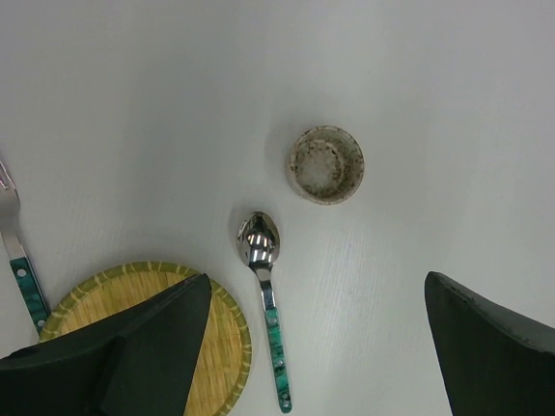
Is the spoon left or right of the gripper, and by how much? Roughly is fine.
0.05 m left
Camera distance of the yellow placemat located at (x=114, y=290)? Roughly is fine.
0.33 m
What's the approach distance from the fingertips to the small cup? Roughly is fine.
0.21 m
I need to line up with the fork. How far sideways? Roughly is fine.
0.25 m left
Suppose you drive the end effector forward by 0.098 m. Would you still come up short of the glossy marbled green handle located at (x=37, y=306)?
no
